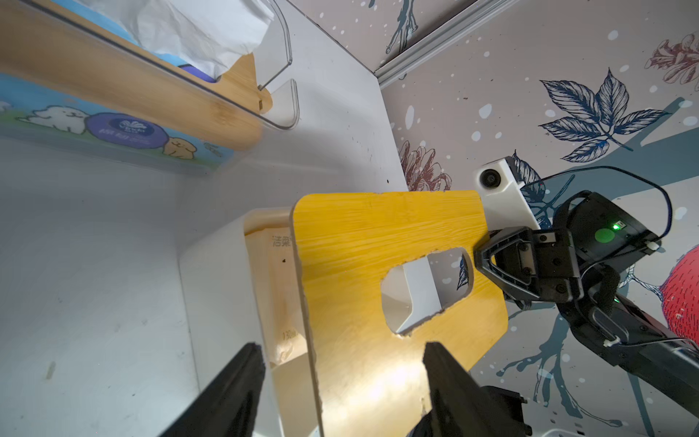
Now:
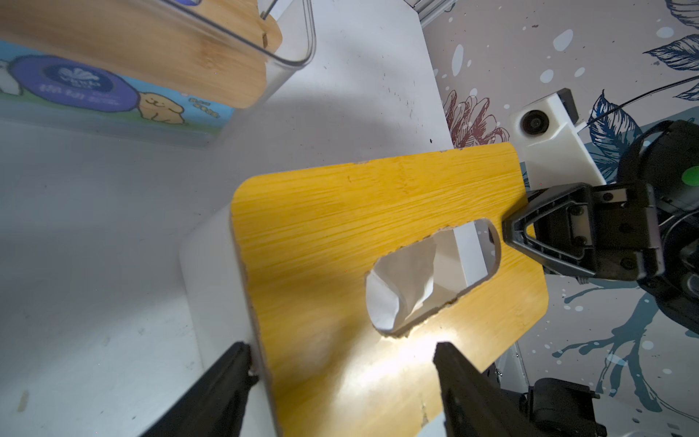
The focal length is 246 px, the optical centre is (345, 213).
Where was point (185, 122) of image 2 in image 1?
[194, 158]
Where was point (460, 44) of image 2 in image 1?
[411, 105]
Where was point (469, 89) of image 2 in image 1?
[419, 140]
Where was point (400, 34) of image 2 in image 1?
[362, 94]
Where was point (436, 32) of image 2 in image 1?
[392, 94]
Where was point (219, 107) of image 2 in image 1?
[224, 149]
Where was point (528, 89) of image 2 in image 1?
[463, 145]
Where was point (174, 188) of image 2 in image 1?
[178, 208]
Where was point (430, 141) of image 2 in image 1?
[387, 181]
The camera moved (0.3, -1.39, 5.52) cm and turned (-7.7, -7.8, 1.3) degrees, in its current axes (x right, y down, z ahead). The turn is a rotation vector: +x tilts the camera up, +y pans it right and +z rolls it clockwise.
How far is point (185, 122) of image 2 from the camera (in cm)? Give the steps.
Match in image 1: (194, 158)
Lens distortion: small
Without the rotation = (194, 158) rotated by (7.7, 7.8, -1.3) degrees = (231, 130)
Parallax in x = 231 − 185 = 46 px
Pixels from centre = 231 − 345 = -114 px
Depth = (focal length × move right − pixels from centre × move ahead) / parallax = (246 × 0.3 − (-114) × 5.52) / 46 = (73.8 − (-629.28)) / 46 = 703.08 / 46 = 15.3 cm
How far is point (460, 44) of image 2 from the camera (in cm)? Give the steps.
Match in image 1: (411, 105)
Lens distortion: small, but non-square pixels can throw off triangulation
Depth by eye ≈ 61.8 cm
